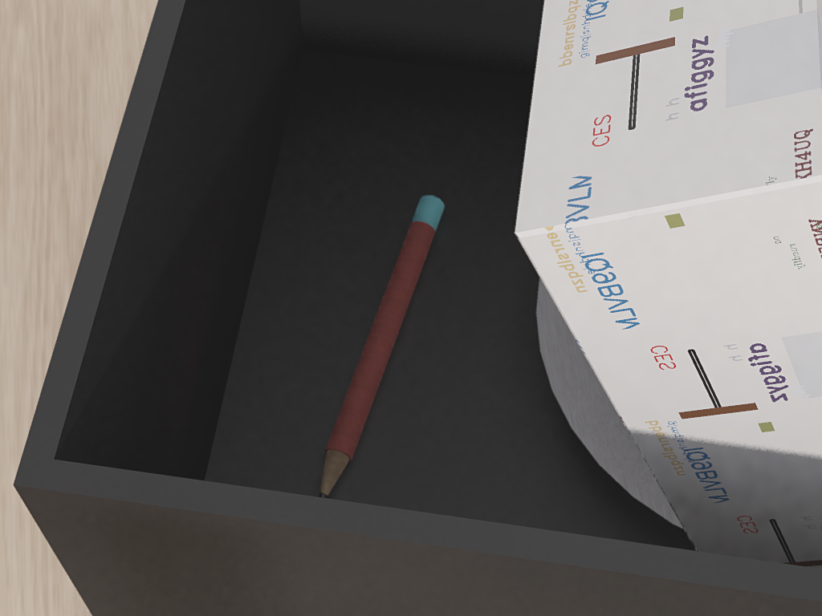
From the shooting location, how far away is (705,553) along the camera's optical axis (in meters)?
0.284

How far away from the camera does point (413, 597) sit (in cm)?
31.5

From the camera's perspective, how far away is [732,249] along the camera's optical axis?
268mm

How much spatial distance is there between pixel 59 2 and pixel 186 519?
0.337 metres

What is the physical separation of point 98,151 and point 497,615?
286 mm

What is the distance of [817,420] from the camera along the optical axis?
30.8cm

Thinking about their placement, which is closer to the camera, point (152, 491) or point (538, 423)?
point (152, 491)

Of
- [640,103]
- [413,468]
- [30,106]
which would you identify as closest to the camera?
[640,103]

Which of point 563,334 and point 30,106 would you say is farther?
point 30,106

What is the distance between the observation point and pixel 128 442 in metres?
0.353

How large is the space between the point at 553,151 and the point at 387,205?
24.0 cm

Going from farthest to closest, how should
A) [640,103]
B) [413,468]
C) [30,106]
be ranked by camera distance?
[30,106]
[413,468]
[640,103]

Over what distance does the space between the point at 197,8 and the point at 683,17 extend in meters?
0.134

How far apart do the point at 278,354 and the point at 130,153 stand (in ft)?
0.563

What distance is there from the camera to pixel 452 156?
533mm

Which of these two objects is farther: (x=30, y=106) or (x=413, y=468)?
(x=30, y=106)

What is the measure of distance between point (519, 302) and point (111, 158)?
209mm

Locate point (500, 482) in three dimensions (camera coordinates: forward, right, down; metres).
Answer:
(0.469, 0.030, 0.058)

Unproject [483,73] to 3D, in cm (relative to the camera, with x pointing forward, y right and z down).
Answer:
(55.2, 2.8, -9.2)

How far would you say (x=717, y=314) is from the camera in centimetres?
28.4

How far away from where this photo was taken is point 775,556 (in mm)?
356

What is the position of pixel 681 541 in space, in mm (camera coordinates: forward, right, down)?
(461, 88, 76)

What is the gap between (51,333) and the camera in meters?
0.496
